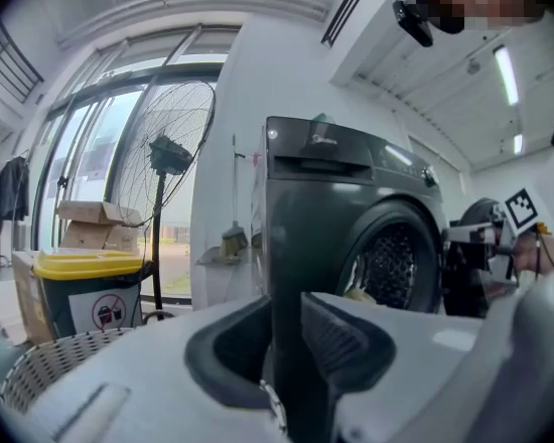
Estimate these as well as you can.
- How far from the spot at 350,141 is the spot at 412,200?
A: 118.5 cm B: 65.5 cm C: 20.0 cm D: 36.2 cm
- C
- how far is the spot at 164,144 from the spot at 214,290 in real life
A: 76.8 cm B: 136.7 cm
- A
- Next: the spot at 350,141 or the spot at 164,144, which is closer to the camera?
A: the spot at 164,144 B: the spot at 350,141
- B
- Tell me the distance between the camera and the spot at 409,153.
A: 13.8 cm B: 63.3 cm C: 6.4 cm D: 29.5 cm
- D
- how far apart the spot at 375,280 and the spot at 409,153
A: 35.7 cm B: 57.4 cm C: 13.9 cm D: 22.3 cm
- B
- i need the depth for the spot at 412,200
A: 17.6 cm B: 27.2 cm
- B
- is the spot at 214,290 behind the spot at 317,157 depth-wise
A: Yes B: No
- A
